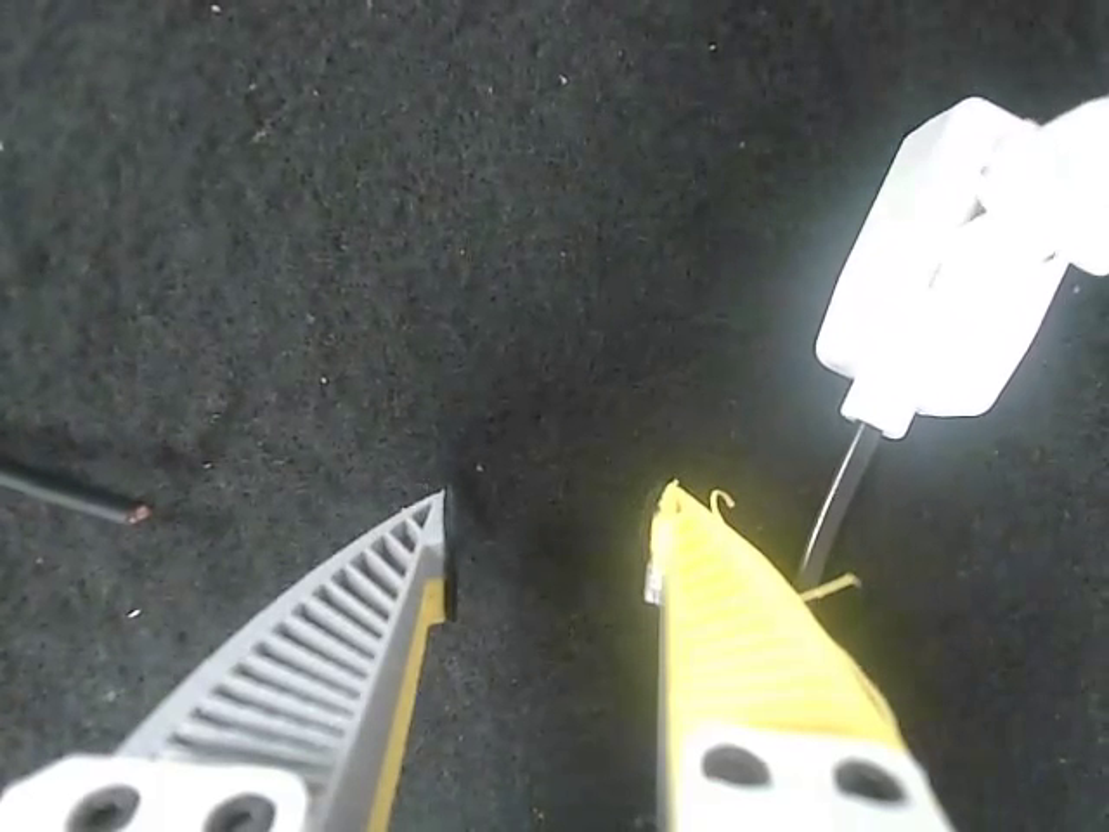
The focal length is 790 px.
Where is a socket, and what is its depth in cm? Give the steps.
Position in the image: (943, 260)
Endpoints: (895, 439), (1043, 125)
Apparent span = sqrt((1043 - 895)**2 + (439 - 125)**2) = 347 px
Real span ~ 5.4 cm
Depth = focal length * real span / apparent span = 790 * 5.4 / 347 = 12.3 cm
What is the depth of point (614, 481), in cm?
14.5
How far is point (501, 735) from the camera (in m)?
0.14
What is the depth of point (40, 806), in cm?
6.7
